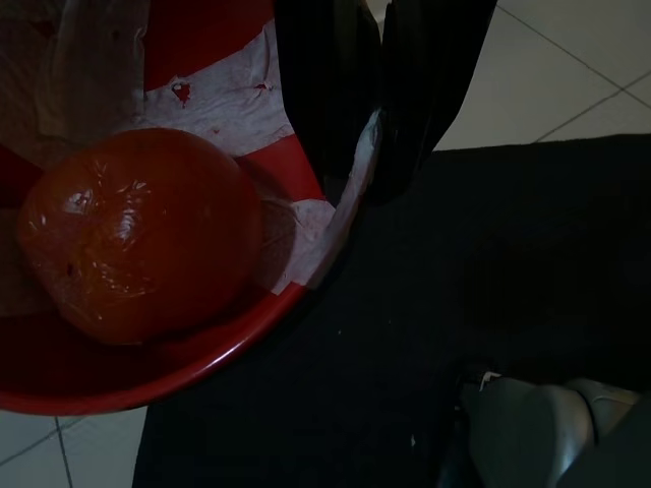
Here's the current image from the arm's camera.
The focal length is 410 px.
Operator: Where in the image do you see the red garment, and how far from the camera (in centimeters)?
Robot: I can't answer that: there isn't a red garment in the photo.
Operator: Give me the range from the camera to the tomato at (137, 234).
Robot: 9.7 cm
